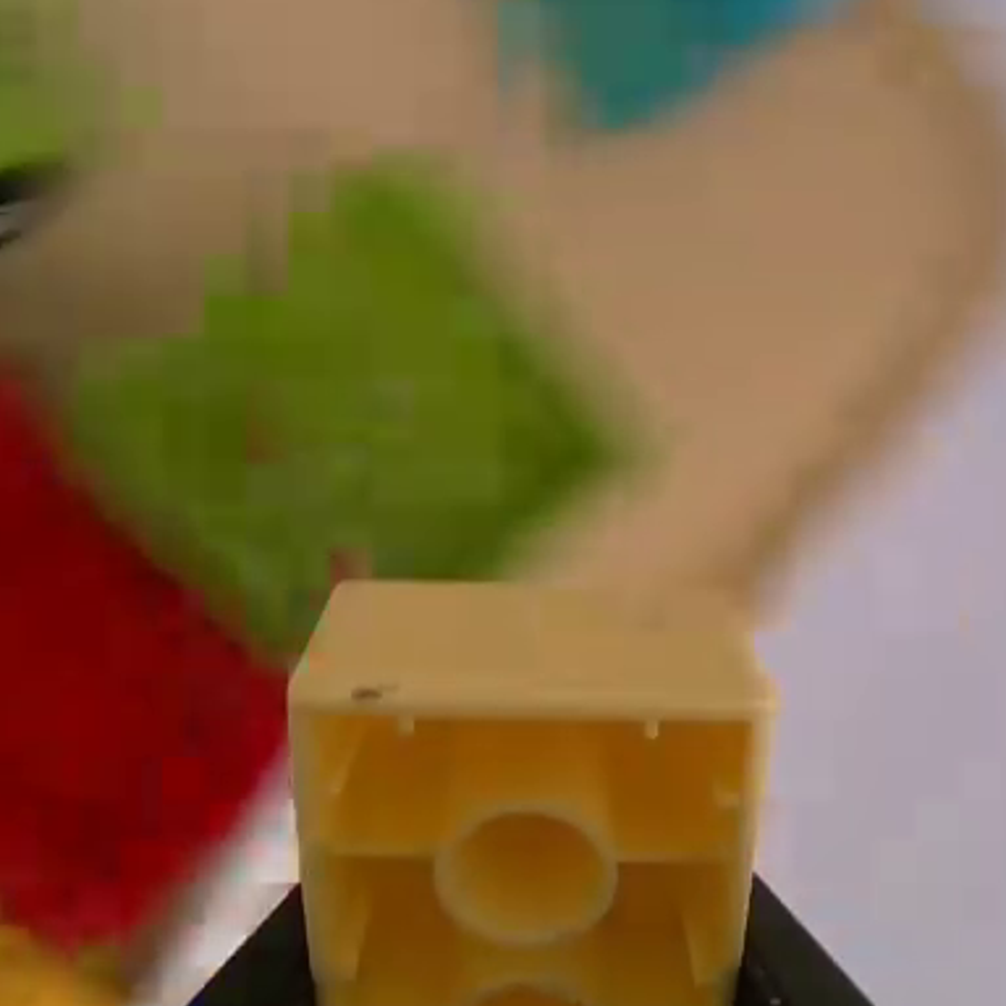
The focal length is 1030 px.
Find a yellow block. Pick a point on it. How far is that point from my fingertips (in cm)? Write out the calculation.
Where the fingertips would meet: pixel (525, 928), depth ≈ 9.5 cm
Yellow block: pixel (525, 664), depth ≈ 7.2 cm
Ahead = object depth - fingertip depth = 7.2 - 9.5 = -2.3 cm
Right of the fingertips ≈ 0.0 cm
Down from the fingertips ≈ -2.7 cm
Straight-line distance = sqrt(ahead^2 + right^2 + down^2) = sqrt((-2.3)^2 + 0.0^2 + (-2.7)^2) = 3.5 cm
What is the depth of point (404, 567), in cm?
16.8
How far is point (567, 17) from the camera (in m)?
0.193
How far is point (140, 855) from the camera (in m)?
0.162
